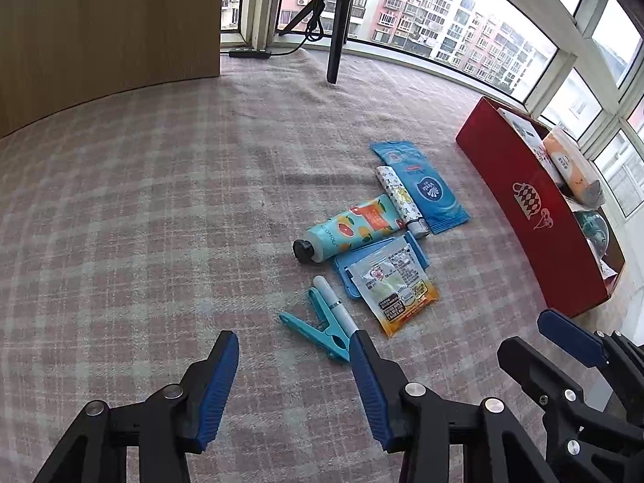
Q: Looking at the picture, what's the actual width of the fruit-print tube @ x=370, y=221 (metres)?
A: 0.030 m
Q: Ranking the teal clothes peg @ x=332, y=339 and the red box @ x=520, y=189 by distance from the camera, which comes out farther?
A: the red box
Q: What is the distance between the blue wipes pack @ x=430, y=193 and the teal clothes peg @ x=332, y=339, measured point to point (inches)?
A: 7.6 in
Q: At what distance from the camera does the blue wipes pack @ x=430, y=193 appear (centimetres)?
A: 26.4 cm
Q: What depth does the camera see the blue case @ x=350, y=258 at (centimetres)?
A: 20.9 cm
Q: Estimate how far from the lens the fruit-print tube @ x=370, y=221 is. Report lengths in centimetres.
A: 22.2 cm
